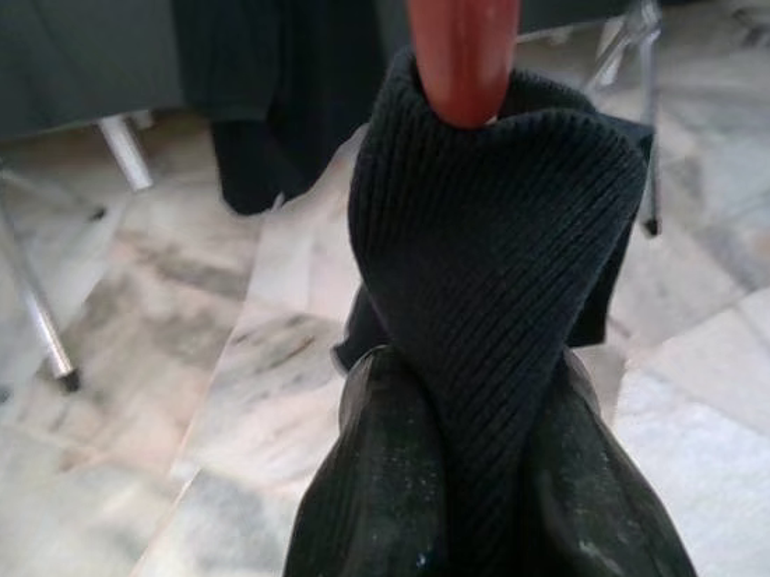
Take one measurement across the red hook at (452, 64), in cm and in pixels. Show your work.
Real size ≈ 1.1 cm
Edges: (417, 64), (512, 64)
Size in the image = 512 - 417 = 95 px
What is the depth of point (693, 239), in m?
1.061
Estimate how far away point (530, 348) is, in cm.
6.5
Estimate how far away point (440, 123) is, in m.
0.065
